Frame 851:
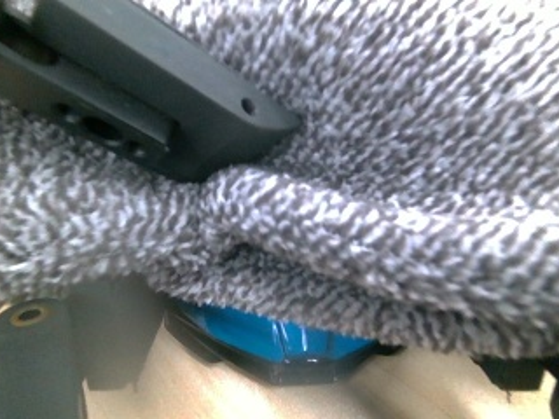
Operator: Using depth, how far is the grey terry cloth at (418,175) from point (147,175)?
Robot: 45 millimetres
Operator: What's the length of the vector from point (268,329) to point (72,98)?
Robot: 57 millimetres
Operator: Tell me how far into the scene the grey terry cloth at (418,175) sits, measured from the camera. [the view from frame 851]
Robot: 59 millimetres
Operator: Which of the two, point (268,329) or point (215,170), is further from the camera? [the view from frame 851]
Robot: Point (268,329)
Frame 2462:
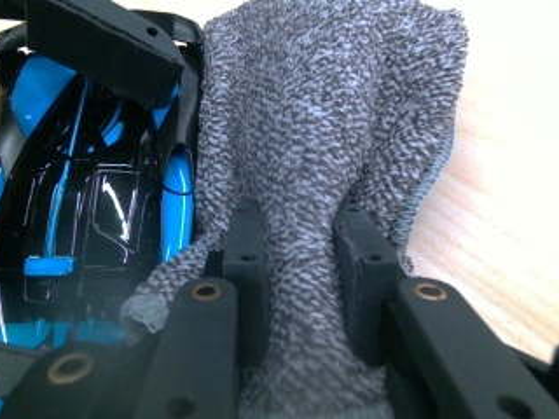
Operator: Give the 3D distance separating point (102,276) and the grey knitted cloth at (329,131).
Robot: 66 millimetres
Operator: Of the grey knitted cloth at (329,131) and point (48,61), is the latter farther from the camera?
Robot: Yes
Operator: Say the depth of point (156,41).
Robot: 105 millimetres
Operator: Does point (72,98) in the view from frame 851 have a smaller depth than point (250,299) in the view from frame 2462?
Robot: Yes
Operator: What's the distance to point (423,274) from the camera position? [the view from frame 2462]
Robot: 122 millimetres
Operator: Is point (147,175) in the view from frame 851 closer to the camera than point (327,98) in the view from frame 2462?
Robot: Yes
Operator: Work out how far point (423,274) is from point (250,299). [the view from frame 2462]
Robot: 74 millimetres
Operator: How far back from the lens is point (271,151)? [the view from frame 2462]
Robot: 88 millimetres
